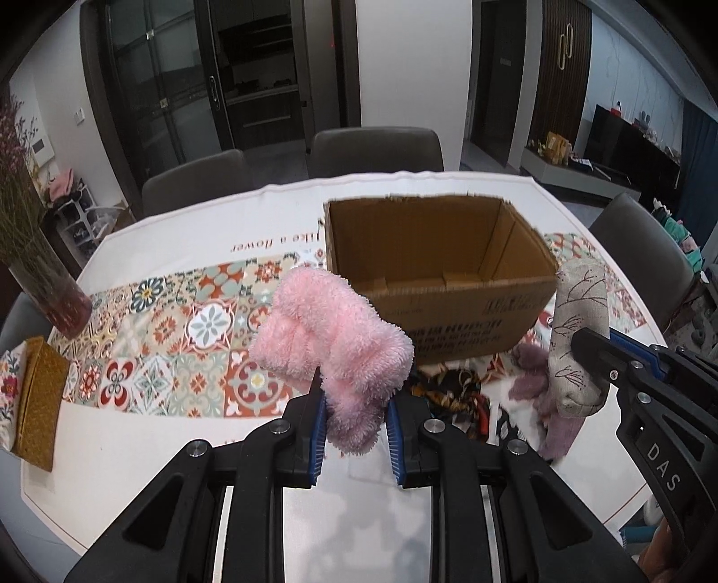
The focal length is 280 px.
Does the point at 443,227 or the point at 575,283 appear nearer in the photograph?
the point at 575,283

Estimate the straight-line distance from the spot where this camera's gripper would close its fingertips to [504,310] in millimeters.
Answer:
192

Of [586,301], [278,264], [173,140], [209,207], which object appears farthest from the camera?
[173,140]

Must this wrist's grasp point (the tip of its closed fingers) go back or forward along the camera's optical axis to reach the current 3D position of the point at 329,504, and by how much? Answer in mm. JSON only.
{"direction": "forward", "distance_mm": 107}

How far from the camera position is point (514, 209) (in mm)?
296

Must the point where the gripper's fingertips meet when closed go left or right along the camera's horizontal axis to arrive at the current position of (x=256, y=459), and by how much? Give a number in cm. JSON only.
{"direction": "left", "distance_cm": 2.6}

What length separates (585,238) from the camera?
20.12 inches

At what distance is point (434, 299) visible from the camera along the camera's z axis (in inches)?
8.83

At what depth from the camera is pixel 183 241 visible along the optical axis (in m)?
0.551

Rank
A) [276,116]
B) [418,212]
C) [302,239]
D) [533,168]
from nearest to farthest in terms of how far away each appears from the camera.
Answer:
1. [418,212]
2. [302,239]
3. [533,168]
4. [276,116]

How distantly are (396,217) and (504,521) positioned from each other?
324 mm

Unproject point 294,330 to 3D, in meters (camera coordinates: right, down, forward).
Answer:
(-0.026, 0.011, 0.117)

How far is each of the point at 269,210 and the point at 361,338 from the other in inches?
23.39

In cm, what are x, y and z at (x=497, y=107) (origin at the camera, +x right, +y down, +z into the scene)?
(169.2, -236.1, 233.4)

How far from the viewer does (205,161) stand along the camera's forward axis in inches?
24.62

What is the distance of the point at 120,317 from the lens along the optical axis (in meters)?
0.413

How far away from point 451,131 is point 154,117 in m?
1.788

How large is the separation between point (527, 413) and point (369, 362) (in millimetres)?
312

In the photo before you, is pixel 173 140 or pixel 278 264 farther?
pixel 173 140

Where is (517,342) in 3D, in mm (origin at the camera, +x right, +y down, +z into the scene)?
(216, 50, 322)

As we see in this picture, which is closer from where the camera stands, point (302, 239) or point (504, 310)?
point (504, 310)

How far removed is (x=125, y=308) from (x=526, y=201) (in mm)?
1005

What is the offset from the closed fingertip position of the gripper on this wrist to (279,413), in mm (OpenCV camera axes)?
(-92, 96, 176)

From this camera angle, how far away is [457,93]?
3.608 ft

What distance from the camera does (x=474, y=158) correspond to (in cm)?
264.7

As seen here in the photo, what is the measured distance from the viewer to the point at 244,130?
2730 millimetres

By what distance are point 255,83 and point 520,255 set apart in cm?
379.0
